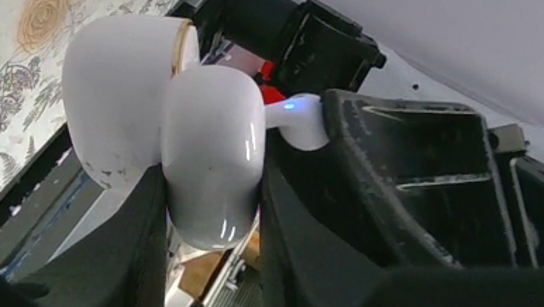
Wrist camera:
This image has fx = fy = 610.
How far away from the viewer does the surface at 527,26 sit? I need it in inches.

31.8 inches

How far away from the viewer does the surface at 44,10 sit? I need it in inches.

10.9 inches

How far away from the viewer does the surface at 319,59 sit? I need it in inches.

20.8 inches

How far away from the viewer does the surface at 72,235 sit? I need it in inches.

20.0 inches

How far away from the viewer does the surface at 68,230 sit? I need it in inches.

19.3 inches

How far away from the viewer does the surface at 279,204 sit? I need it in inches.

4.6 inches

